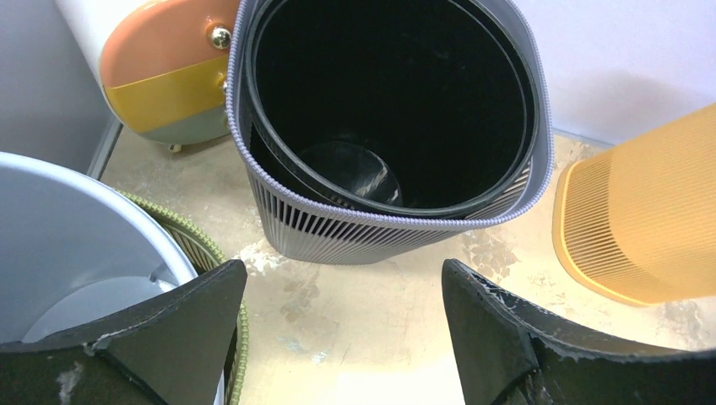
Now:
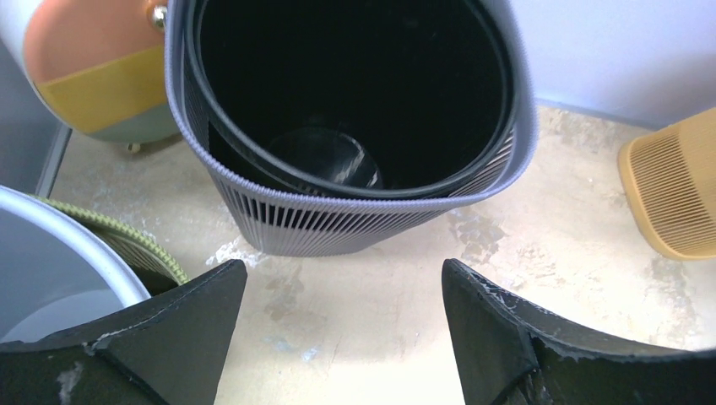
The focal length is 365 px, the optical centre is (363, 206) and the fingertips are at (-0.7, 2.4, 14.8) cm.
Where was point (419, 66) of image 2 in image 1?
[447, 94]
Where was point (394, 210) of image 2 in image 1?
[414, 227]
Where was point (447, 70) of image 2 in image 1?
[473, 101]
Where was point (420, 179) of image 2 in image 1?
[439, 200]
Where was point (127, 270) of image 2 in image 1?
[183, 257]
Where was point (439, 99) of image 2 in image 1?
[463, 127]
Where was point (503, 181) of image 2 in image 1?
[518, 209]
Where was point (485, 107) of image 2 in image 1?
[506, 139]
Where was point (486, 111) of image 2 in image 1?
[505, 143]
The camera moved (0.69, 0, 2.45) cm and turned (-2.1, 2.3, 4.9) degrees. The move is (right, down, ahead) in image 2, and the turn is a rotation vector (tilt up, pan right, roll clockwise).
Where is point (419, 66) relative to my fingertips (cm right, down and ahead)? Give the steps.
Match in image 1: (447, 94)
Lens distortion: small
With the camera's turn undone = (447, 94) rotated by (2.1, -2.3, -4.9) degrees = (422, 74)
Parallax in y = 74 - 66 = 8 px, too small to triangulate
Depth by eye ~ 35.0 cm
Right of the camera = (x - centre x) * depth / focal length = (419 - 363) * 35.0 / 365 = 5.4 cm
Down from the camera = (y - centre y) * depth / focal length = (66 - 206) * 35.0 / 365 = -13.4 cm
From the fingertips = (right, down, depth) - fingertips = (5.4, -13.4, 35.0) - (-0.7, 2.4, 14.8) = (6.1, -15.8, 20.2) cm
Between the fingers? no
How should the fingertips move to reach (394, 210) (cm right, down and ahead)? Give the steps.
Match in image 1: (414, 227)
Lens distortion: small
With the camera's turn undone = (414, 227) rotated by (2.1, -2.3, -4.9) degrees = (400, 210)
Parallax in x = 400 - 394 = 6 px, too small to triangulate
Depth by eye ~ 22.1 cm
Right of the camera = (x - centre x) * depth / focal length = (394 - 363) * 22.1 / 365 = 1.9 cm
Down from the camera = (y - centre y) * depth / focal length = (210 - 206) * 22.1 / 365 = 0.2 cm
From the fingertips = (right, down, depth) - fingertips = (1.9, 0.2, 22.1) - (-0.7, 2.4, 14.8) = (2.6, -2.2, 7.3) cm
Between the fingers? no
